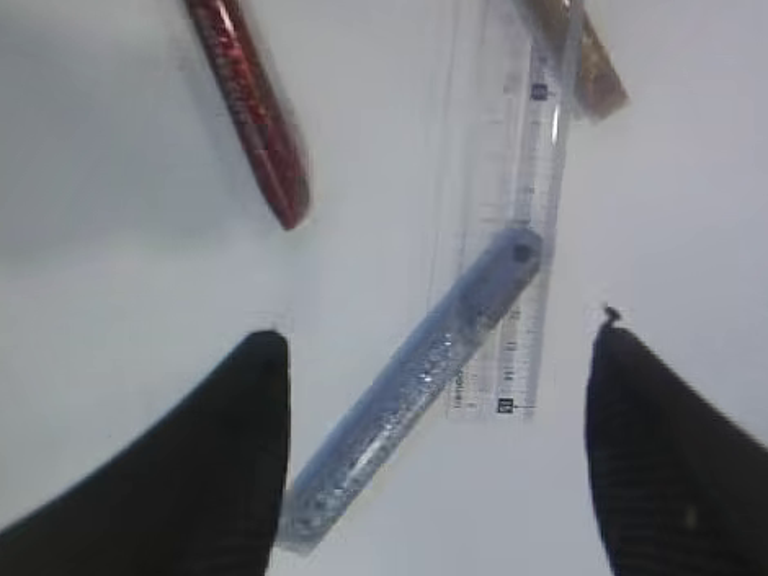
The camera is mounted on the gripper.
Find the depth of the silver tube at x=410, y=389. 0.258 m.
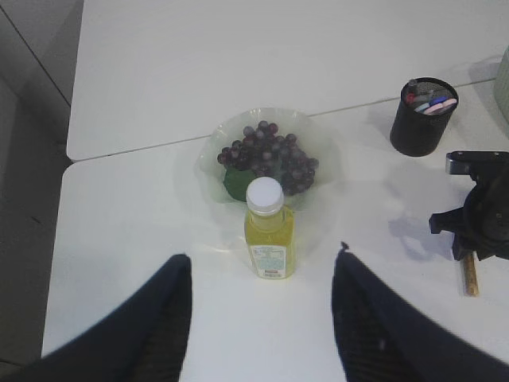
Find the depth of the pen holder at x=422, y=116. 0.582 m.
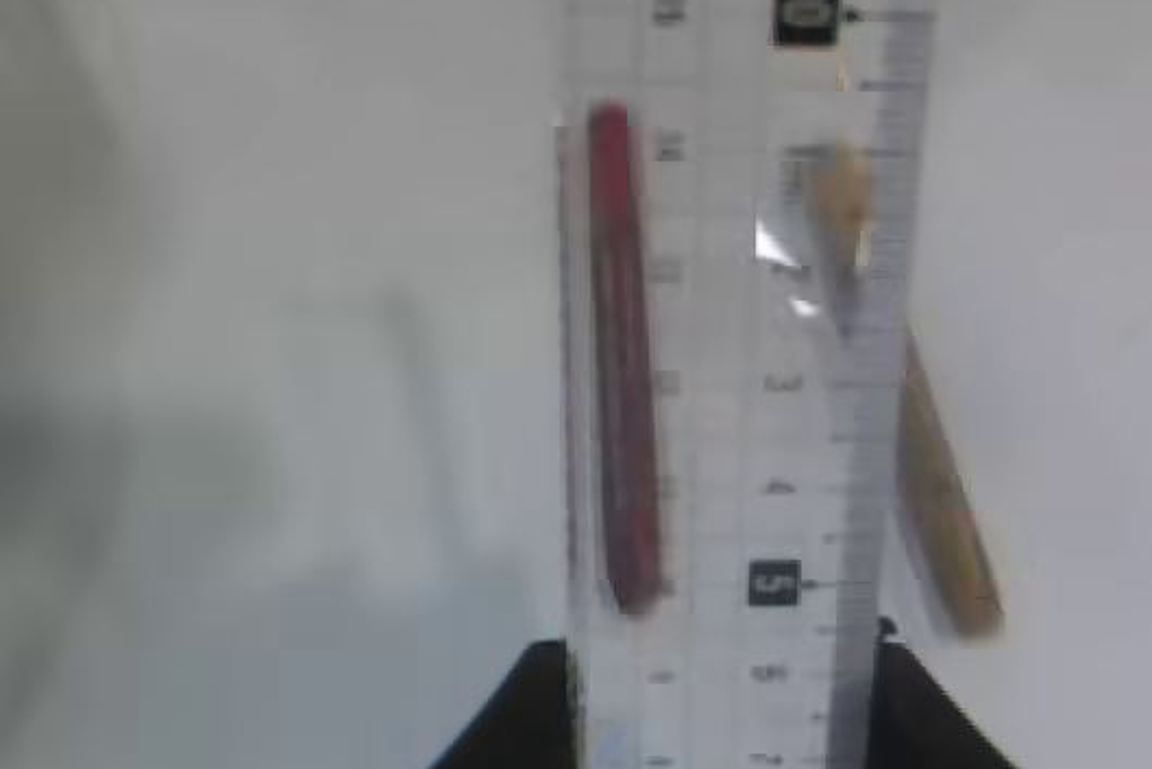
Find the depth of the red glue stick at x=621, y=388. 0.104 m.
